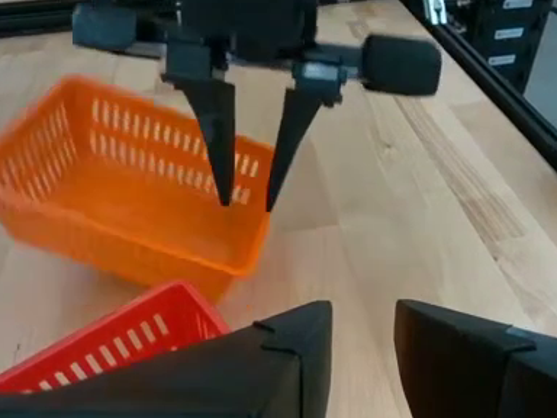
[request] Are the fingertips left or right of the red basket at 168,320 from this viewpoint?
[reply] right
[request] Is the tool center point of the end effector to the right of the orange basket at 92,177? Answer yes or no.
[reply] yes
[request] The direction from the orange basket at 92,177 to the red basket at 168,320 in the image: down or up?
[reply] down
